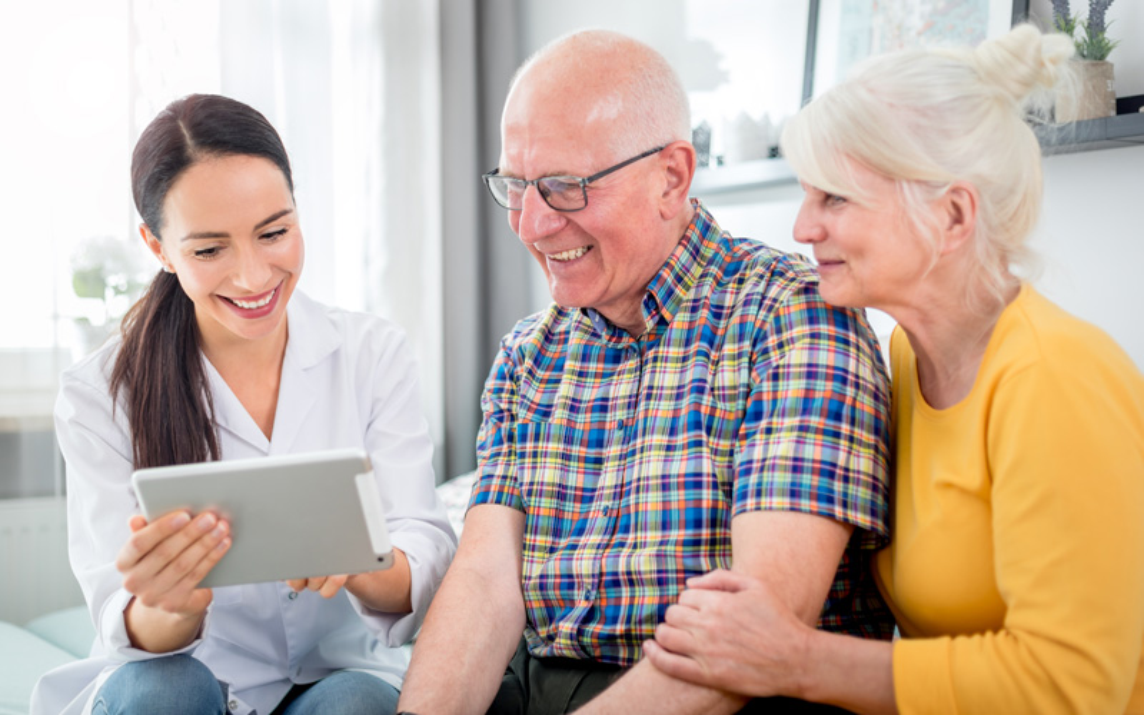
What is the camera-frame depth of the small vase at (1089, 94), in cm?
208.8
